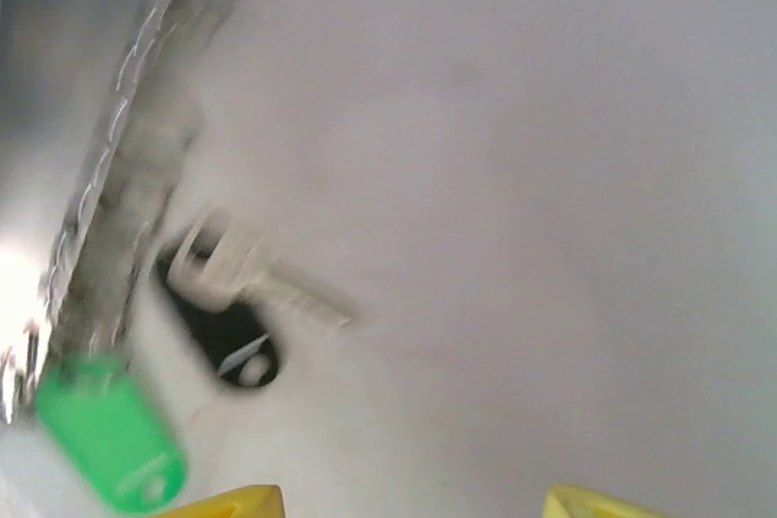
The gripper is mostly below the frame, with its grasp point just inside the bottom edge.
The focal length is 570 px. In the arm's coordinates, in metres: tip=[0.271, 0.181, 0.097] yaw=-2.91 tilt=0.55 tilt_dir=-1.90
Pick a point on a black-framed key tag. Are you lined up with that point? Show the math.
Black-framed key tag: pixel (230, 336)
Where the gripper would land: (326, 416)
Gap right in the image ≈ -0.028 m
Gap up in the image ≈ 0.026 m
Image right, in the arm's axes = (cos(yaw), sin(yaw)) = (cos(-2.91), sin(-2.91)) = (-0.973, -0.230)
Image up, in the arm's axes = (-sin(yaw), cos(yaw)) = (0.230, -0.973)
Move = gap right × image right + gap up × image up = -0.028 × (-0.973, -0.230) + 0.026 × (0.230, -0.973) = (0.033, -0.019) m
Goal = tip + move = (0.271, 0.181) + (0.033, -0.019) = (0.304, 0.162) m
Length of the move = √(0.033² + (-0.019)²) = 0.038 m
Lined up (within 0.02 m)? 0.038 ≥ 0.02, so no
